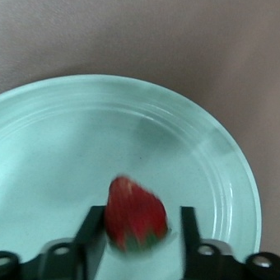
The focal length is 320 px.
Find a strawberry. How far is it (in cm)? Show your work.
Position in the image: (135, 214)
Opposite edges: (128, 177), (140, 247)
Size in pixels = sqrt((140 - 128)^2 + (247 - 177)^2) = 71 px
Real size ≈ 3.1 cm
Depth = focal length * real size / size in pixels = 320 * 3.1 / 71 = 14.0 cm
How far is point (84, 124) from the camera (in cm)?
17.7
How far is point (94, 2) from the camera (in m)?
0.17
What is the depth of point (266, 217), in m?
0.23
